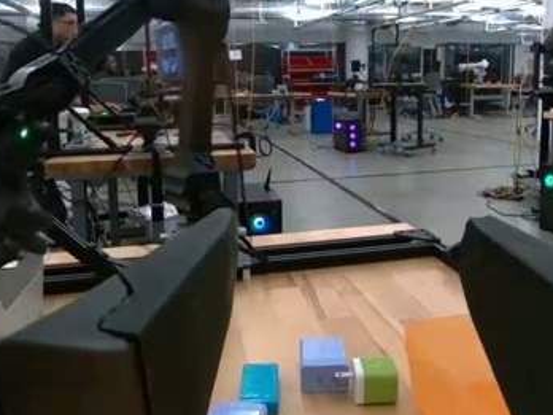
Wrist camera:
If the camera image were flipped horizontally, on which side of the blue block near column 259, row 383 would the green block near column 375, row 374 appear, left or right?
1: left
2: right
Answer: 1
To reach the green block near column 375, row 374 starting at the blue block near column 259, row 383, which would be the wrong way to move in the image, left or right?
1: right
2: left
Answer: 2
